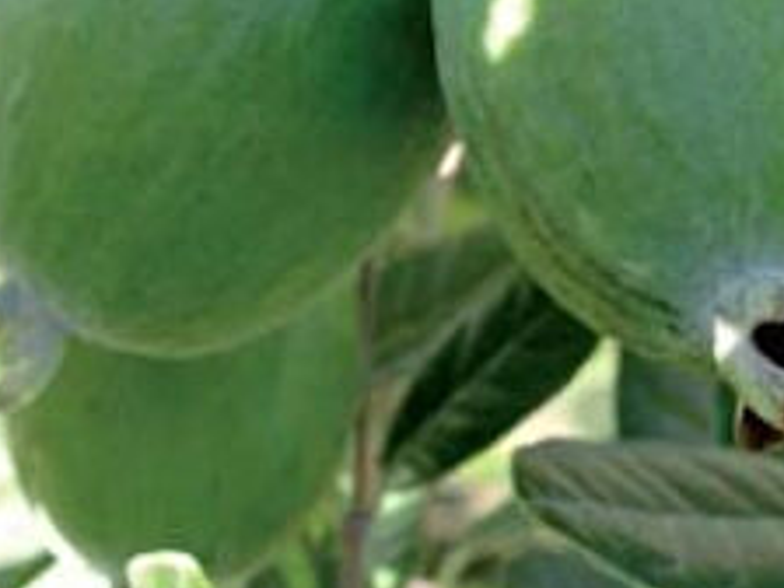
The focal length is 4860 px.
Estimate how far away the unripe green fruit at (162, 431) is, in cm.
46.9
